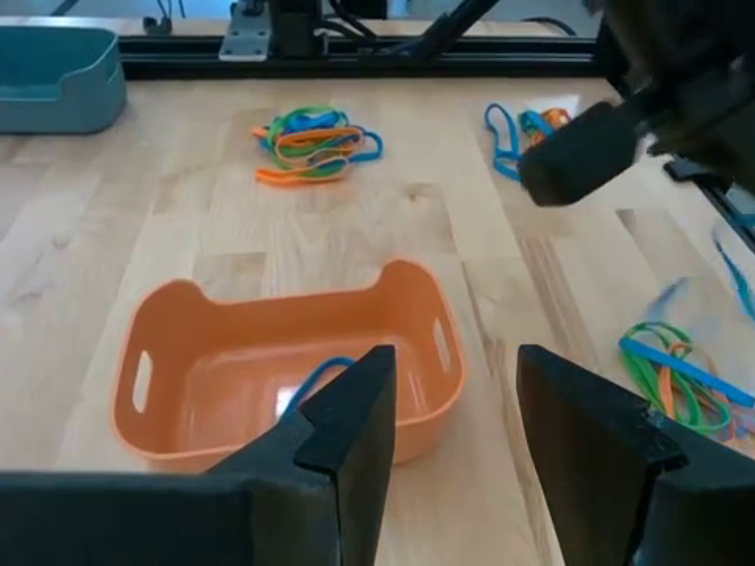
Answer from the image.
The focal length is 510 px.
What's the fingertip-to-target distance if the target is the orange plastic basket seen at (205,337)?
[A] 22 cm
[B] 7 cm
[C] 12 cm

A

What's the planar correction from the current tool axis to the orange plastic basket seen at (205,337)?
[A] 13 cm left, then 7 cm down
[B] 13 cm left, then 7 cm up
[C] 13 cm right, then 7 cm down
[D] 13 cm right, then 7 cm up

A

